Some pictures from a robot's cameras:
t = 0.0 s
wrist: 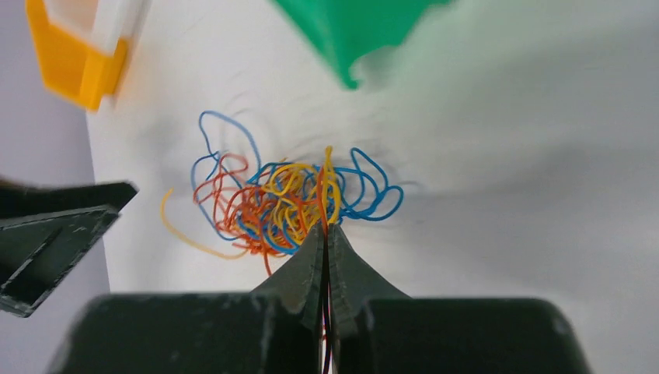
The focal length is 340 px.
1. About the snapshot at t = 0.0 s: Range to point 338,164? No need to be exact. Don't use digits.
Twenty-two centimetres.
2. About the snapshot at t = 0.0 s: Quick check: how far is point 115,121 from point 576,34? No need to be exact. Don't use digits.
Fifty-eight centimetres.
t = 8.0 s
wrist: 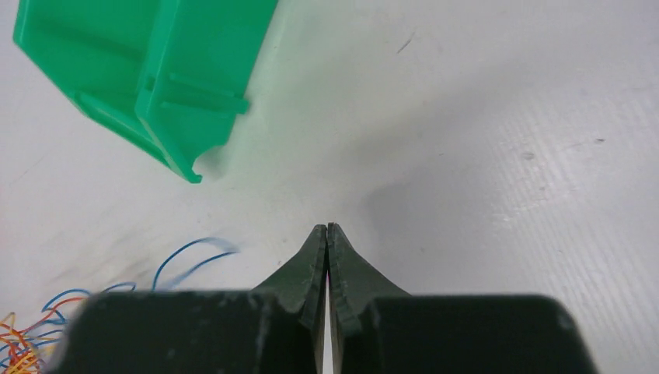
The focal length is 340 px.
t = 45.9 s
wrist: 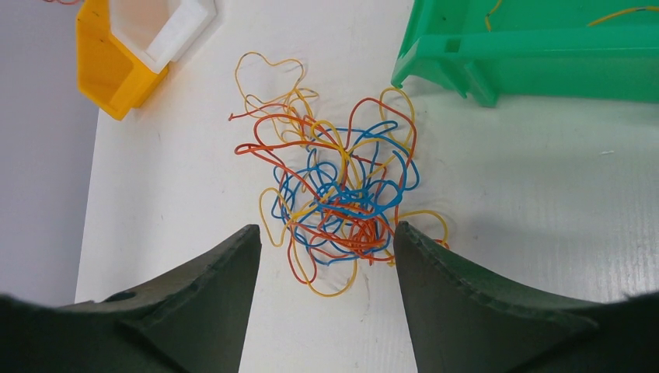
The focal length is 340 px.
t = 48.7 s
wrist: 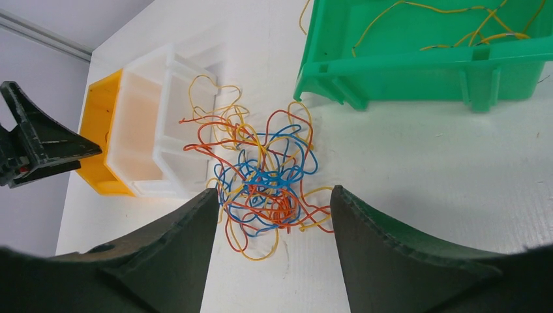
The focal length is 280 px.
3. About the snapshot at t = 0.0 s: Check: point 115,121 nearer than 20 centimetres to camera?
No.
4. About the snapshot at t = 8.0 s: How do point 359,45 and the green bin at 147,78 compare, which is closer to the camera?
The green bin at 147,78.
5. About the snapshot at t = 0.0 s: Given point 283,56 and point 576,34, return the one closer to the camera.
Point 576,34.
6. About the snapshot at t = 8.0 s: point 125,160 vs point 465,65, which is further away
Point 125,160.
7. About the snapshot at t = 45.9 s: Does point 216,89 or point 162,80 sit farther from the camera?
Point 162,80.
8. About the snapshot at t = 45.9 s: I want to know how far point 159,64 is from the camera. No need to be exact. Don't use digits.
Forty-four centimetres.
